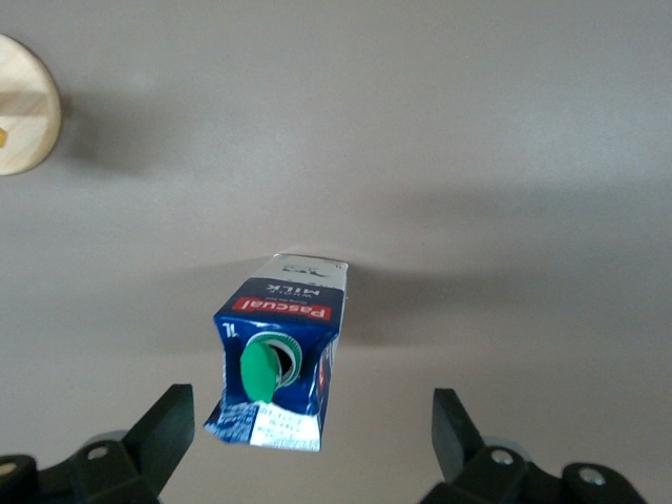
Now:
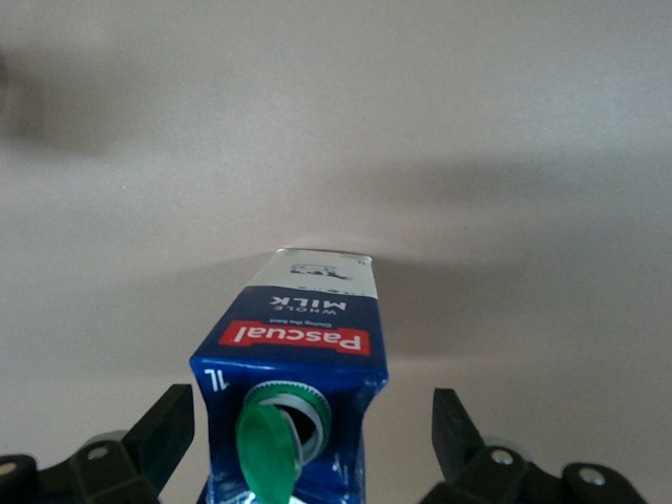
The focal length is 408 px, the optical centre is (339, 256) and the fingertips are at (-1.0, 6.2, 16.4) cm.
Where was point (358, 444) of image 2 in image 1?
[318, 374]
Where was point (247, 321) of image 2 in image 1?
[250, 297]
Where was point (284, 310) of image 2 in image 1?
[275, 292]
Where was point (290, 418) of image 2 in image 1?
[276, 352]
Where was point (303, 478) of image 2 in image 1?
[282, 394]
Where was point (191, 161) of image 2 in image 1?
[209, 182]
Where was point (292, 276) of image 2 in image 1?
[283, 273]
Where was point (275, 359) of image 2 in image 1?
[267, 319]
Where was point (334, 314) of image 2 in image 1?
[310, 297]
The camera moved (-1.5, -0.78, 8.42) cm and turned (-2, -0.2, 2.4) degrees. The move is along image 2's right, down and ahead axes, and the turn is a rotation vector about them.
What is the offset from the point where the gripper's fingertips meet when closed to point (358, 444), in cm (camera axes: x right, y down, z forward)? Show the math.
Match in image 1: (318, 374)
Lens distortion: small
With the camera's turn undone = (318, 374) rotated by (2, 0.2, -2.4) degrees = (324, 359)
Shift in y = 359 − 444 = -85 px
Pixels from centre = 359 − 256 = 103 px
Depth = (focal length × move down − pixels from centre × move ahead) ÷ shift = (408 × (-0.78) − 103 × 8.42) ÷ (-85) = (-318.24 − 867.26) ÷ (-85) = -1185.5 ÷ (-85) = 13.9 cm
Right of the camera = (x − centre x) × depth ÷ focal length = (358 − 339) × 13.9 ÷ 408 = 0.6 cm
Down from the camera = (y − centre y) × depth ÷ focal length = (444 − 256) × 13.9 ÷ 408 = 6.4 cm
Offset = (right, down, depth) − fingertips = (0.6, 6.4, 13.9) − (-1.0, 6.2, 16.4) = (1.6, 0.2, -2.5) cm
If I closed now, would that point be between the fingertips? maybe
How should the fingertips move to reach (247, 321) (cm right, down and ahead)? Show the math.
Match in image 1: (250, 297)
Lens distortion: small
With the camera's turn undone = (250, 297) rotated by (2, 0.2, -2.4) degrees = (253, 286)
Shift in y = 286 − 321 = -35 px
Pixels from centre = 286 − 256 = 30 px
Depth = (focal length × move down − pixels from centre × move ahead) ÷ shift = (408 × (-0.78) − 30 × 8.42) ÷ (-35) = (-318.24 − 252.6) ÷ (-35) = -570.84 ÷ (-35) = 16.3 cm
Right of the camera = (x − centre x) × depth ÷ focal length = (247 − 339) × 16.3 ÷ 408 = -3.7 cm
Down from the camera = (y − centre y) × depth ÷ focal length = (321 − 256) × 16.3 ÷ 408 = 2.6 cm
Offset = (right, down, depth) − fingertips = (-3.7, 2.6, 16.3) − (-1.0, 6.2, 16.4) = (-2.7, -3.6, -0.1) cm
If I closed now, would that point be between the fingertips? no
